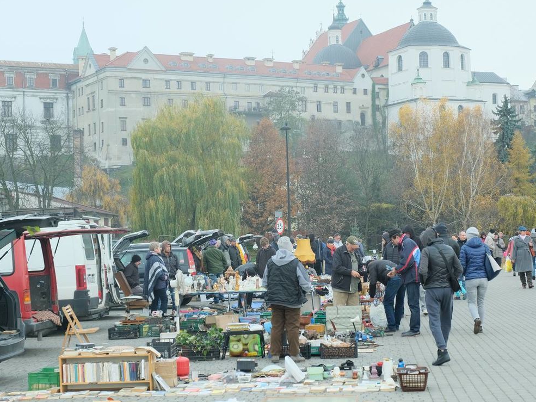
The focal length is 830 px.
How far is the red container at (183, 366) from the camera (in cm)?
1103.1
